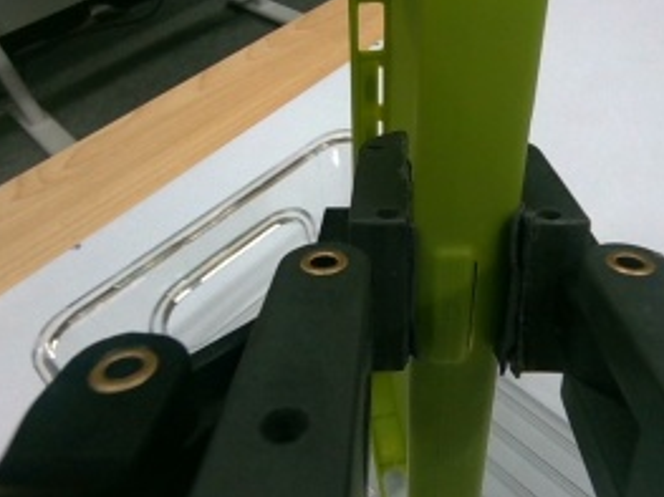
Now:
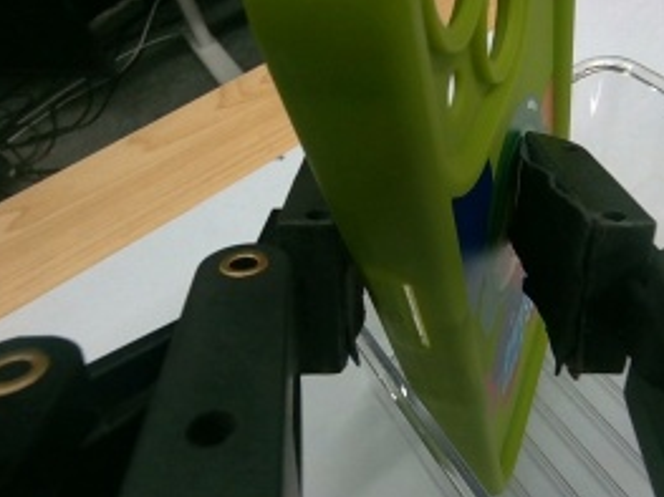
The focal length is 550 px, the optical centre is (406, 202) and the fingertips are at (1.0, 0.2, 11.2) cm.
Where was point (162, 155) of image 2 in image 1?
out of view
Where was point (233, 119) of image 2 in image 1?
[32, 210]
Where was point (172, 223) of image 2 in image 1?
out of view
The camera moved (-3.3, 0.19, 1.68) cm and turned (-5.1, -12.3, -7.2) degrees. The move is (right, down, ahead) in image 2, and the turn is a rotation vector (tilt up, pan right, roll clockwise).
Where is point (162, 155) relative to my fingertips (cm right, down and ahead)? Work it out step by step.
Same point in image 1: out of view, so can't triangulate
Estimated depth ≈ 29.0 cm
Right of the camera = (x - centre x) * depth / focal length = (162 - 406) * 29.0 / 550 = -12.9 cm
Down from the camera = (y - centre y) * depth / focal length = (155 - 202) * 29.0 / 550 = -2.5 cm
Offset = (right, down, depth) - fingertips = (-12.9, -2.5, 29.0) - (1.0, 0.2, 11.2) = (-13.9, -2.7, 17.8) cm
Between the fingers? no
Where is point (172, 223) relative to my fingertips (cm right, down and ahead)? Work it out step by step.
Same point in image 1: out of view, so can't triangulate
Estimated depth ≈ 23.2 cm
Right of the camera = (x - centre x) * depth / focal length = (172 - 406) * 23.2 / 550 = -9.9 cm
Down from the camera = (y - centre y) * depth / focal length = (223 - 202) * 23.2 / 550 = 0.9 cm
Offset = (right, down, depth) - fingertips = (-9.9, 0.9, 23.2) - (1.0, 0.2, 11.2) = (-10.9, 0.7, 12.0) cm
Between the fingers? no
